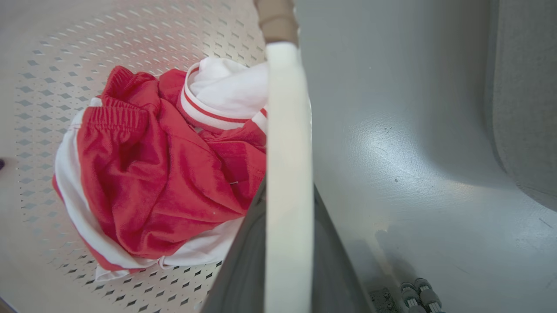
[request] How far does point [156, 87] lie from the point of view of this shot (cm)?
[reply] 19.5 cm.
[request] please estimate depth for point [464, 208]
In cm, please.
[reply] 29.3 cm.
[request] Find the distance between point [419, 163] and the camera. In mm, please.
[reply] 304 mm.
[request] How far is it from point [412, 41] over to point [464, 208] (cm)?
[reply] 24.5 cm.
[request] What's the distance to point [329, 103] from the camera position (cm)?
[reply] 33.2 cm.
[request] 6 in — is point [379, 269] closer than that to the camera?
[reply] No.
